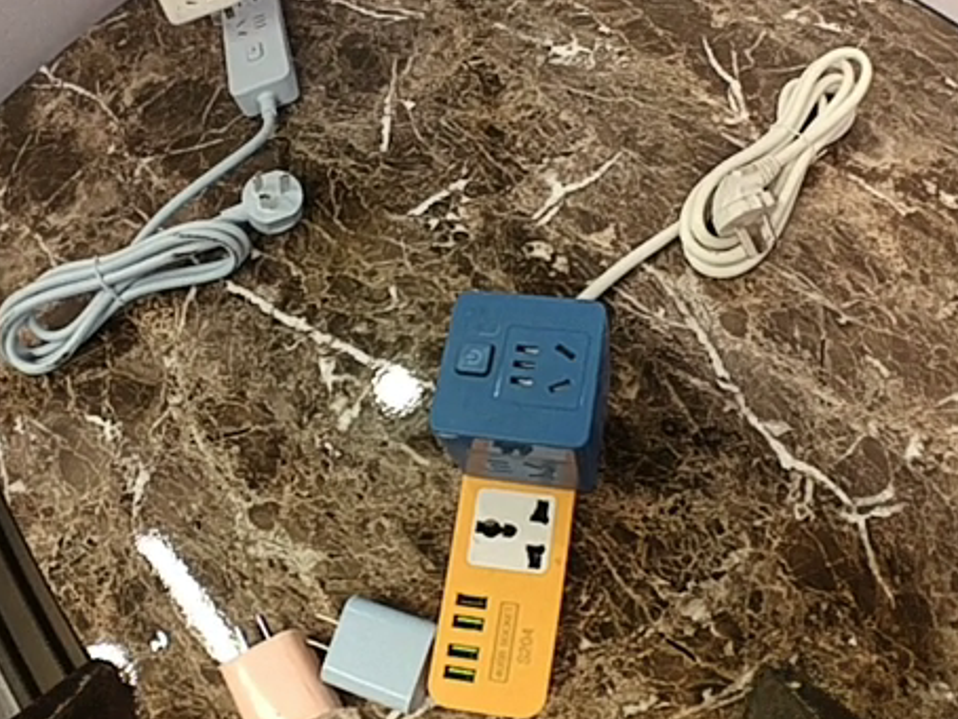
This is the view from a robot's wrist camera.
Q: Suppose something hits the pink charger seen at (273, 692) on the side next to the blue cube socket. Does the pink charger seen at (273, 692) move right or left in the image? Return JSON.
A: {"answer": "left"}
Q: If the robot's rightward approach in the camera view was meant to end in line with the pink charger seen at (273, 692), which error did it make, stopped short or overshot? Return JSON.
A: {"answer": "overshot"}
